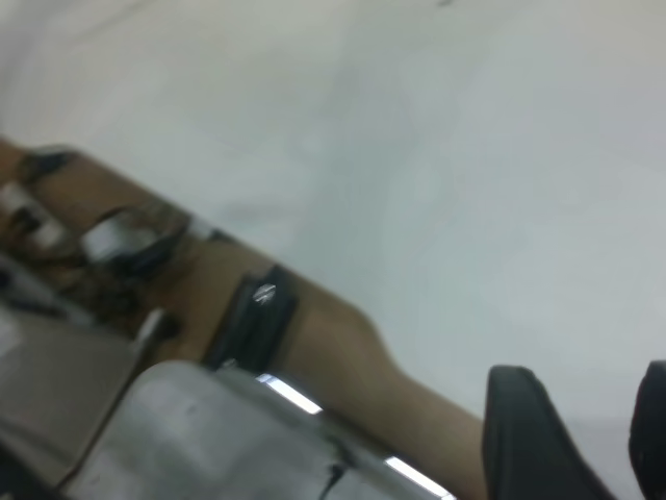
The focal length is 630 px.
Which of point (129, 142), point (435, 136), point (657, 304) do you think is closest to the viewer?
point (657, 304)

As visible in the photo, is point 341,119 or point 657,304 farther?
point 341,119

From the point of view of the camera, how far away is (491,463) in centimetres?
11.6

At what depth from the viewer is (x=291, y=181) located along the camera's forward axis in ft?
1.674

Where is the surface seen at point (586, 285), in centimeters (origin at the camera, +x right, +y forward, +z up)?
(17.6, 43.5, -2.1)

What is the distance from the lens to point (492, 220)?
1.512 ft

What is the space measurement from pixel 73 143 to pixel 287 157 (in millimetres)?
207

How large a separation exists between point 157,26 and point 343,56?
0.600ft

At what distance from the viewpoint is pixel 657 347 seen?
415mm

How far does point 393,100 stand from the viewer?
50.2 cm

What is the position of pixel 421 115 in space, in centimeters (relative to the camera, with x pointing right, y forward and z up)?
(7.4, 49.3, 10.9)

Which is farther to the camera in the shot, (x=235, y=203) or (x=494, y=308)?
(x=235, y=203)

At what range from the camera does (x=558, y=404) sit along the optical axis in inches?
16.65

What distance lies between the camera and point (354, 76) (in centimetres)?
51.6

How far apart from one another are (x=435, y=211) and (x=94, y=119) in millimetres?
322

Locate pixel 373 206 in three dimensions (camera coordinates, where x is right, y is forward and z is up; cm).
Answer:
(3.5, 48.7, 3.8)

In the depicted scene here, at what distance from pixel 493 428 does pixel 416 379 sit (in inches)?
13.40

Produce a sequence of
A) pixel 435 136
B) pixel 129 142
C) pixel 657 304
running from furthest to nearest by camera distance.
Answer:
pixel 129 142 > pixel 435 136 > pixel 657 304

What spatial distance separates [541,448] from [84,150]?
0.551 meters

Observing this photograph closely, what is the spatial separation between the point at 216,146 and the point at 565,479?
0.482 metres

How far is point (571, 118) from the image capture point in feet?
1.513

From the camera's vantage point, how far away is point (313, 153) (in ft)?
1.676

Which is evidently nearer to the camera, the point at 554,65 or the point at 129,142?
the point at 554,65
